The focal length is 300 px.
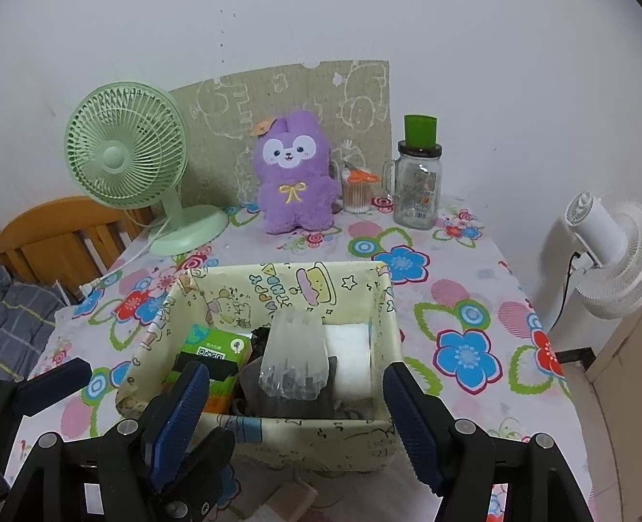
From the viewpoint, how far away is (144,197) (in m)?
0.41

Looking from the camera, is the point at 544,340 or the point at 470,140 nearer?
the point at 544,340

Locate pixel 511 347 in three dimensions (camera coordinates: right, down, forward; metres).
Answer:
(0.222, 0.092, 0.281)

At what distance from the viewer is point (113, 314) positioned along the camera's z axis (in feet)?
1.20

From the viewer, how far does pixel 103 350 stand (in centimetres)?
31.3

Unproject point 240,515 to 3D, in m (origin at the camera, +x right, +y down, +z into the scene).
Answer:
(-0.060, 0.201, 0.165)

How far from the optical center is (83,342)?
0.32m

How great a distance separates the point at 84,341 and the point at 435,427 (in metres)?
0.46

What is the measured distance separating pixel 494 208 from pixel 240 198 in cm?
57.8

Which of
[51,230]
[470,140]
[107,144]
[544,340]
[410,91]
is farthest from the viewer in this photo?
[51,230]

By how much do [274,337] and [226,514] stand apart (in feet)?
0.52

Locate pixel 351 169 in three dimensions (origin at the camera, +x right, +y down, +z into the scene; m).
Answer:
(0.056, -0.164, 0.518)

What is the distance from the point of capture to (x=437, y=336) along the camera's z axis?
12.09 inches

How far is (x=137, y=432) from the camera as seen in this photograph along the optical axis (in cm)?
6.2

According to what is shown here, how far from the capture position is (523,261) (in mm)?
672

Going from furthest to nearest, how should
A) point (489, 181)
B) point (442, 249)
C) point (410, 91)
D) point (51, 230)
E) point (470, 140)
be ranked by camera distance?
point (51, 230), point (489, 181), point (470, 140), point (410, 91), point (442, 249)

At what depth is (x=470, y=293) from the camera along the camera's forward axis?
358 mm

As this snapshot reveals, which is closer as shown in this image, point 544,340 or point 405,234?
point 544,340

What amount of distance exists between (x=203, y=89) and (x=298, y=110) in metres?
0.20

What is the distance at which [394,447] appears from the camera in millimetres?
156

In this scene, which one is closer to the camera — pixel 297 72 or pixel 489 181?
pixel 297 72

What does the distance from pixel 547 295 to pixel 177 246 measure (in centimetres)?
100.4

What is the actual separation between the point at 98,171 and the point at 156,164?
0.329 feet
